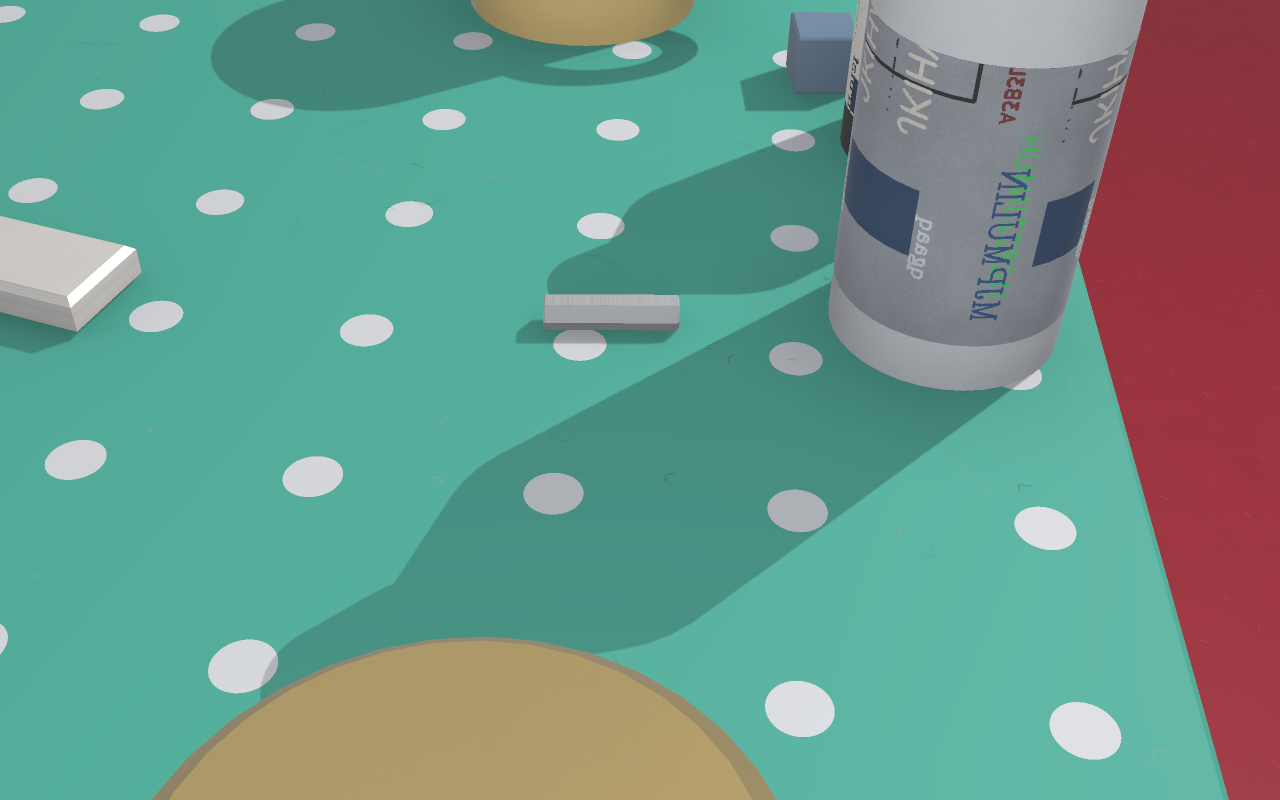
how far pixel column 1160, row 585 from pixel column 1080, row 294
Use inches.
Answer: 4.5 inches
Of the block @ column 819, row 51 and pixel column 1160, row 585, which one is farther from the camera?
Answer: The block @ column 819, row 51
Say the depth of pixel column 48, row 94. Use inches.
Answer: 19.3 inches
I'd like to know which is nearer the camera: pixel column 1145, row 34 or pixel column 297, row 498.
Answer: Pixel column 297, row 498
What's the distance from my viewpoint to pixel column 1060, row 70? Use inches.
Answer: 12.6 inches
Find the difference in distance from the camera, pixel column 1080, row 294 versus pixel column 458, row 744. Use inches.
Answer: 10.1 inches
